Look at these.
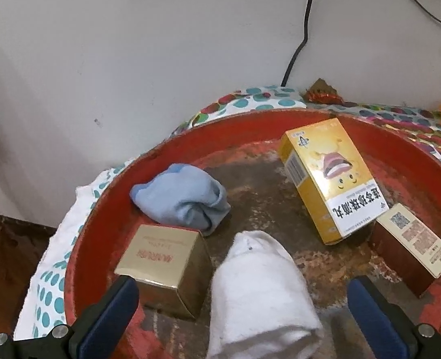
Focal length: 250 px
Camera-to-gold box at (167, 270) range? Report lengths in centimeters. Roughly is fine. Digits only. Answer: 13
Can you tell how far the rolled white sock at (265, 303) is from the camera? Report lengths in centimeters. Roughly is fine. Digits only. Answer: 10
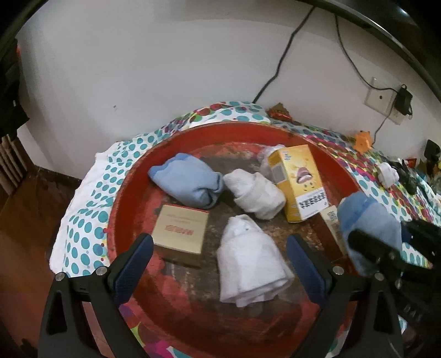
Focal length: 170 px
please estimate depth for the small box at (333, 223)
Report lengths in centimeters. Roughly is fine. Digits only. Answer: 16
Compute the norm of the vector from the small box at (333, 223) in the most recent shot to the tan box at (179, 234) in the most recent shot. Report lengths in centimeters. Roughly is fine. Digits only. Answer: 17
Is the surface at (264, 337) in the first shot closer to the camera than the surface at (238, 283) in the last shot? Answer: Yes.
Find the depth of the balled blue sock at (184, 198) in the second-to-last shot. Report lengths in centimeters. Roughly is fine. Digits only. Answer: 17
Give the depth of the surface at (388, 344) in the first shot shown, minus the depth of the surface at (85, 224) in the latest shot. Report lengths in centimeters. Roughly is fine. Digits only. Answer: -22
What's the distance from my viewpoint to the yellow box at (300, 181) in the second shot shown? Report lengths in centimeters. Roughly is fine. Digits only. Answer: 18
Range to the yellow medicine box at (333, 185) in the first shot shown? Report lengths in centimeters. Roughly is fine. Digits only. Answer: 16
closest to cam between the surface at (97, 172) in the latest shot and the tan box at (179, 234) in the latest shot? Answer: tan box at (179, 234) in the latest shot
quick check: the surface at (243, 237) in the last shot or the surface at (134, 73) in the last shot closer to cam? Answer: surface at (243, 237) in the last shot
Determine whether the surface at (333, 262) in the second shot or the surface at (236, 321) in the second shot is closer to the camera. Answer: surface at (236, 321) in the second shot
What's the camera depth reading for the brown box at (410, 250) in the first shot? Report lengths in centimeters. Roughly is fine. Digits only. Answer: 12
